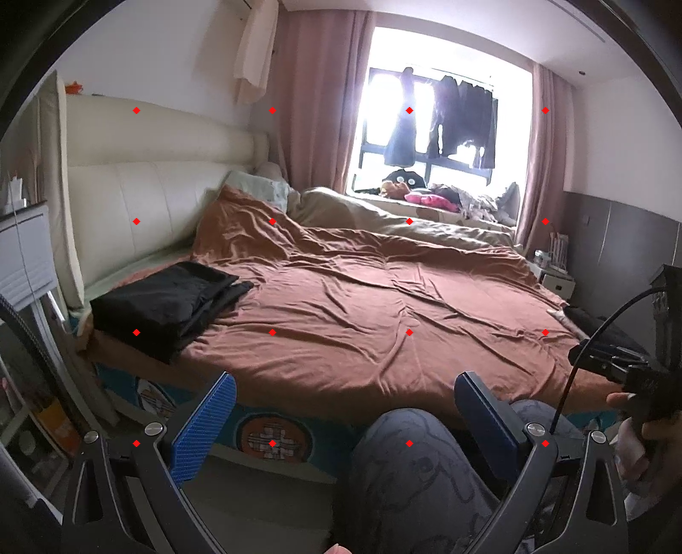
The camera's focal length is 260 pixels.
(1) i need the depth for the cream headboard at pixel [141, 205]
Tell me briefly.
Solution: Approximately 70.3 centimeters.
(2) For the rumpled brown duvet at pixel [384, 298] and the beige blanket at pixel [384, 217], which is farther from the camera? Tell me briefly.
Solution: the beige blanket
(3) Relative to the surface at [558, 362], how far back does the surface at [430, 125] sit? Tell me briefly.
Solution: It's 154.2 centimeters farther away.
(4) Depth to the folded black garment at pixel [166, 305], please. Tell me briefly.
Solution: Approximately 43.0 centimeters.
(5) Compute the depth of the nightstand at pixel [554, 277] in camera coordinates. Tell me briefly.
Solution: I'd say 148.9 centimeters.
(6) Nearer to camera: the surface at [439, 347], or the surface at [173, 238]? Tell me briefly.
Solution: The surface at [439, 347] is in front.
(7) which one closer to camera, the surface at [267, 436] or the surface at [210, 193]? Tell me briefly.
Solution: The surface at [267, 436] sits closer.
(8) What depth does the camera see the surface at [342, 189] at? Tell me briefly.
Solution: The surface at [342, 189] sits about 183.1 centimeters away.
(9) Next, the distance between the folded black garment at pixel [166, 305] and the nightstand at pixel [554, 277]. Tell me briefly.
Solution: Around 221.6 centimeters.
